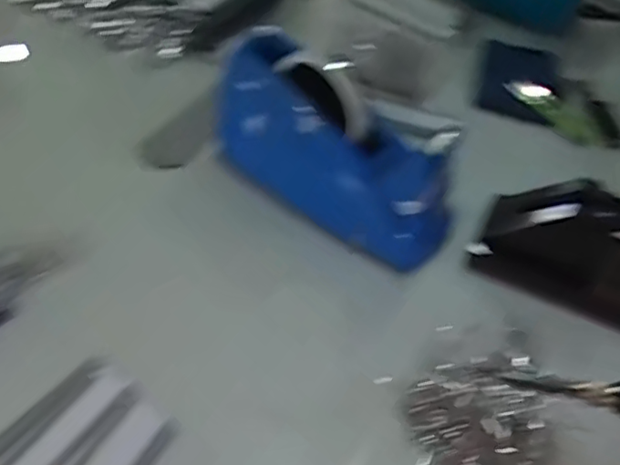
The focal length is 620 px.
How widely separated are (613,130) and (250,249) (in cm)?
35.2

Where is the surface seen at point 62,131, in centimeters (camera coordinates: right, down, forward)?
(-24.8, -10.1, 62.0)

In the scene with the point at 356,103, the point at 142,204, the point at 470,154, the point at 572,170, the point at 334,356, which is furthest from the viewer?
the point at 470,154

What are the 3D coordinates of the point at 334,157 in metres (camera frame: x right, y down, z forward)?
(0.018, -0.056, 0.464)

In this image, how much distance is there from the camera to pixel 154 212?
1.954 feet

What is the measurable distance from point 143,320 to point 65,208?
0.140m

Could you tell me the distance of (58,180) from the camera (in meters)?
0.628

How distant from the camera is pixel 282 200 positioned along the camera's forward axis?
1.671 feet

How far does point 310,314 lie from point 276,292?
38 mm

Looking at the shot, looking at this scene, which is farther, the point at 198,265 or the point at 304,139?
the point at 198,265

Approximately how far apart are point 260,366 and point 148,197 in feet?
0.640

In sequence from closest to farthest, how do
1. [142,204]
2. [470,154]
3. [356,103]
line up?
[356,103] < [142,204] < [470,154]

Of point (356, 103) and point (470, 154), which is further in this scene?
point (470, 154)

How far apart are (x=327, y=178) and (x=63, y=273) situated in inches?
12.86

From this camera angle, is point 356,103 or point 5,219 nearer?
point 356,103

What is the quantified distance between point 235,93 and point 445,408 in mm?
286

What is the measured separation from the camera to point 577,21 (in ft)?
2.102

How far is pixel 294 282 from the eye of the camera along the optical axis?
0.540m

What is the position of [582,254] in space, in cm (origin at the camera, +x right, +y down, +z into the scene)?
(20.0, 1.6, 45.3)

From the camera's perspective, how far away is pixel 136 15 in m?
0.650

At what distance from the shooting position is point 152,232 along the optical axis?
603 millimetres

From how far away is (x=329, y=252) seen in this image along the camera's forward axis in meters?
0.503

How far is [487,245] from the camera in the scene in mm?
466
